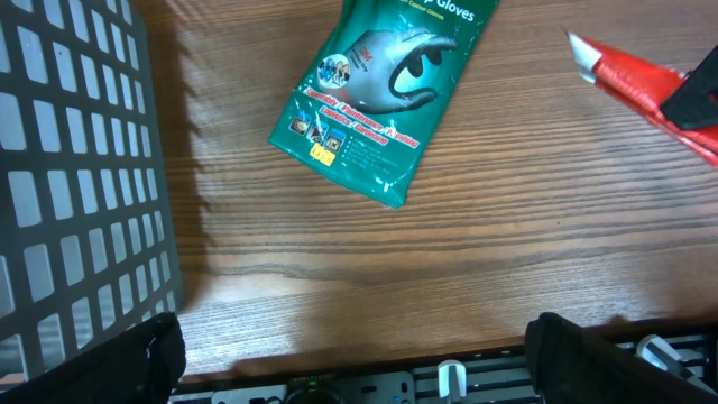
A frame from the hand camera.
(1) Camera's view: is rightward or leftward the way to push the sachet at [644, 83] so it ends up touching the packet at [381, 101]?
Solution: Leftward
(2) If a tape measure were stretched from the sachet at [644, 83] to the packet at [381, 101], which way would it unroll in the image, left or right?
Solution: Left
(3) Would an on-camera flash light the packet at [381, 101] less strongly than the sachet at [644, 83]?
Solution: Yes
